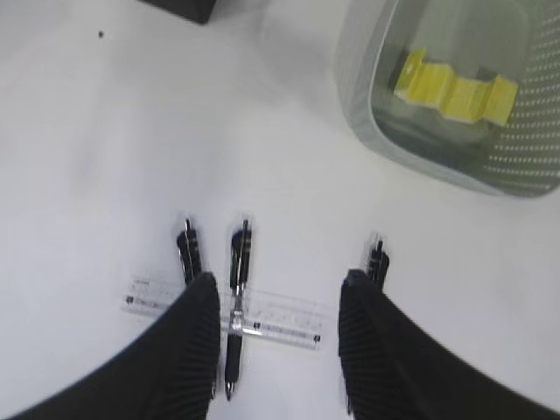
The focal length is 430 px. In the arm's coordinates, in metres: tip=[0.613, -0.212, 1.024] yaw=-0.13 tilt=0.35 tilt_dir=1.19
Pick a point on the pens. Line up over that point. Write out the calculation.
Pens: at (236, 303)
Where the gripper would land: (246, 199)
Offset right in the image ≈ -0.008 m
Offset up in the image ≈ -0.082 m
Image right, in the arm's axes = (cos(yaw), sin(yaw)) = (cos(-0.13), sin(-0.13)) = (0.992, -0.130)
Image up, in the arm's axes = (-sin(yaw), cos(yaw)) = (0.130, 0.992)
Move = offset right × image right + offset up × image up = -0.008 × (0.992, -0.130) + (-0.082) × (0.130, 0.992) = (-0.019, -0.080) m
Target = tip + move = (0.613, -0.212) + (-0.019, -0.080) = (0.594, -0.292) m
Length of the move = √((-0.019)² + (-0.080)²) = 0.082 m
Lined up before moving (within 0.02 m)? 0.082 ≥ 0.02, so no
